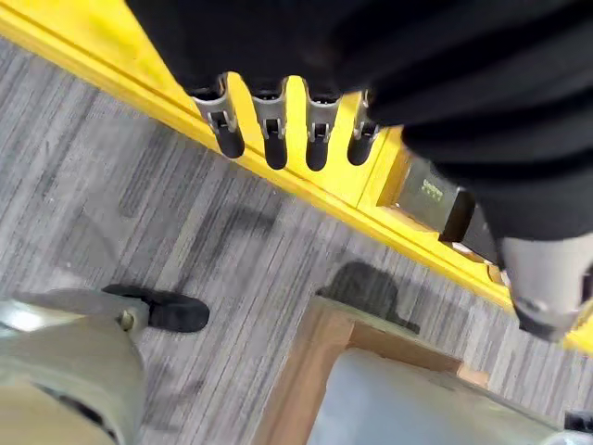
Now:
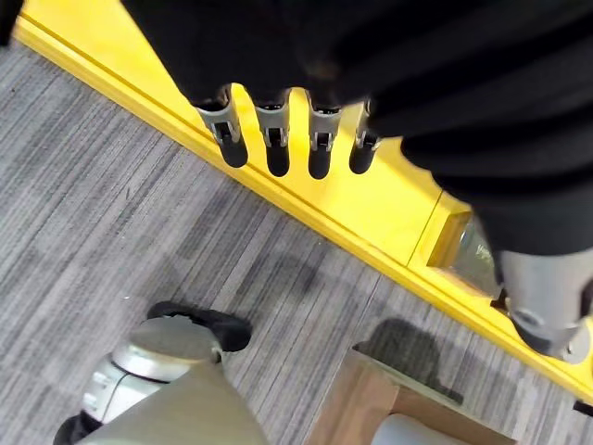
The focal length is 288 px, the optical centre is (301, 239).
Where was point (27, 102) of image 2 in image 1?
out of view
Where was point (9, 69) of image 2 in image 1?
out of view
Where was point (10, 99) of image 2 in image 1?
out of view
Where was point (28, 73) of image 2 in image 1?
out of view
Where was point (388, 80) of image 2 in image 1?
on the gripper
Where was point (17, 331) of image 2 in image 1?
out of view
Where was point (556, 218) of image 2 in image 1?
on the gripper
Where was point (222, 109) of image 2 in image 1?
on the gripper
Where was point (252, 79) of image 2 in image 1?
on the gripper
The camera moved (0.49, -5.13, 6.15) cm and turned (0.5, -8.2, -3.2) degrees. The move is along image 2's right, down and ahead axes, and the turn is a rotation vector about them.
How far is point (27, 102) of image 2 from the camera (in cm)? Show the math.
Same point in image 1: out of view, so can't triangulate
Estimated depth ≈ 48.7 cm
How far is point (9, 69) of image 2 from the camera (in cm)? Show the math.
Same point in image 1: out of view, so can't triangulate
Estimated depth ≈ 48.3 cm
